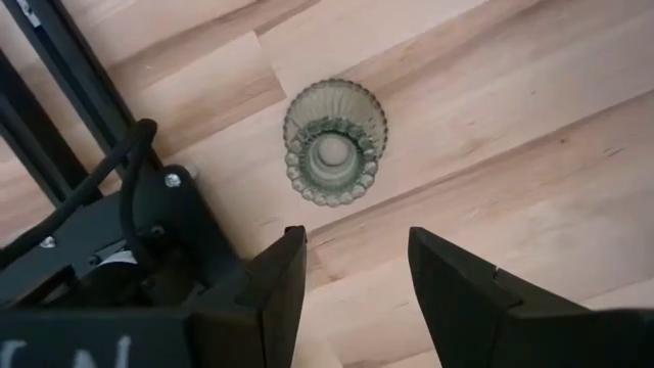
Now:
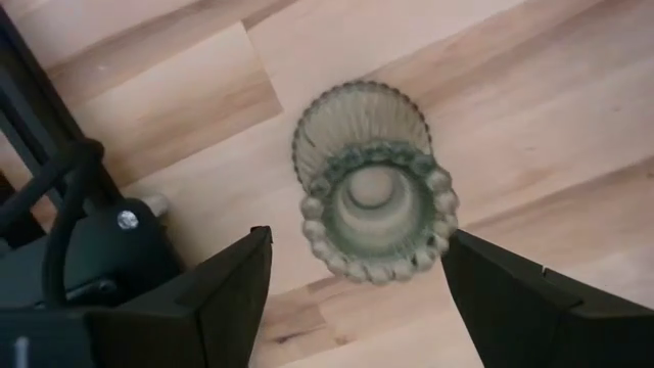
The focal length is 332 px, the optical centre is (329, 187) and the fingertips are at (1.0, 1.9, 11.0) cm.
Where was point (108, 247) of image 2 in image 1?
[158, 201]
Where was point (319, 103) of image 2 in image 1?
[302, 96]
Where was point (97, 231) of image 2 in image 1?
[150, 190]
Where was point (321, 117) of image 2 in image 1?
[303, 106]
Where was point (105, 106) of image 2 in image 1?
[150, 97]
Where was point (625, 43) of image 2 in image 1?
[540, 41]
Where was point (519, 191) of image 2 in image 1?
[464, 156]
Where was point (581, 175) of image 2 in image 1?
[511, 142]
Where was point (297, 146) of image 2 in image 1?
[287, 128]
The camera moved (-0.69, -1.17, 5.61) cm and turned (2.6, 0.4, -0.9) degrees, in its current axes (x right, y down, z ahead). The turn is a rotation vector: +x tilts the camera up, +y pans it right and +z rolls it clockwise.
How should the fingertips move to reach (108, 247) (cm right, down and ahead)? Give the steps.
Match in image 1: (158, 201)
Lens distortion: small
Corrected for the turn = (158, 201) rotated by (-2.6, -0.4, 0.9) degrees = (154, 213)
Disparity in x = 154 - 108 = 46 px
Pixels from centre = 154 - 329 = -175 px
Depth = (focal length * move right - pixels from centre * move ahead) / disparity = (332 * (-0.69) - (-175) * 5.61) / 46 = (-229.08 - (-981.75)) / 46 = 752.67 / 46 = 16.4 cm
Right of the camera = (x - centre x) * depth / focal length = (108 - 329) * 16.4 / 332 = -10.9 cm
Down from the camera = (y - centre y) * depth / focal length = (247 - 187) * 16.4 / 332 = 3.0 cm
From the fingertips = (right, down, depth) - fingertips = (-10.9, 3.0, 16.4) - (1.0, 1.9, 11.0) = (-11.9, 1.1, 5.4) cm
Between the fingers? no
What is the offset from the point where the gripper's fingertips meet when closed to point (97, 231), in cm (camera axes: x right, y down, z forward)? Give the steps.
Match in image 1: (150, 190)
Lens distortion: small
Corrected for the turn = (150, 190) rotated by (-2.6, -0.4, 0.9) degrees = (147, 202)
Disparity in x = 147 - 97 = 50 px
Pixels from centre = 147 - 329 = -182 px
Depth = (focal length * move right - pixels from centre * move ahead) / disparity = (332 * (-0.69) - (-182) * 5.61) / 50 = (-229.08 - (-1021.02)) / 50 = 791.94 / 50 = 15.8 cm
Right of the camera ≈ -11.2 cm
Down from the camera ≈ 2.1 cm
From the fingertips = (right, down, depth) - fingertips = (-11.2, 2.1, 15.8) - (1.0, 1.9, 11.0) = (-12.2, 0.2, 4.8) cm
Between the fingers? no
